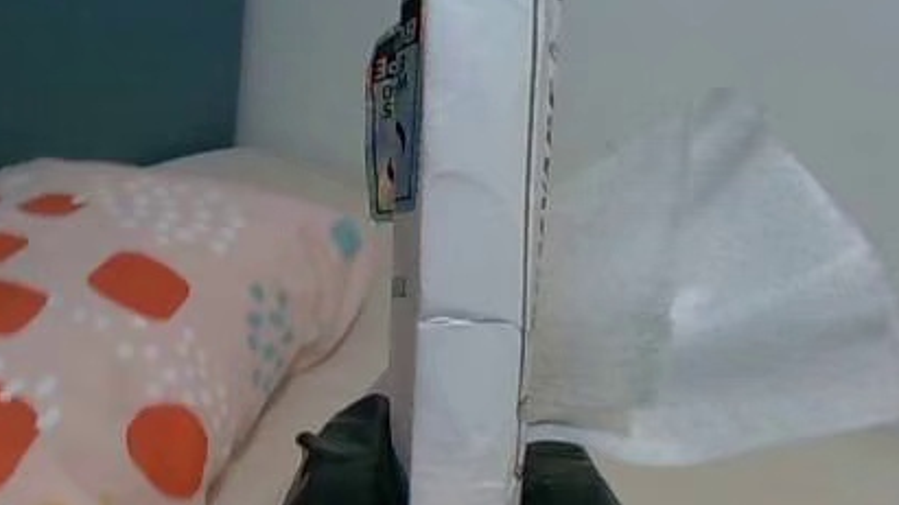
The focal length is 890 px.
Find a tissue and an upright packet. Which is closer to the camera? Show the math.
Tissue: at (714, 298), depth ≈ 10.6 cm
Upright packet: at (475, 245), depth ≈ 6.8 cm
Depths: 6.8 < 10.6
Closer: upright packet
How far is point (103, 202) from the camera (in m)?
0.60
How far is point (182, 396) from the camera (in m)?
0.48
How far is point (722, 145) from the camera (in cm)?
11.1
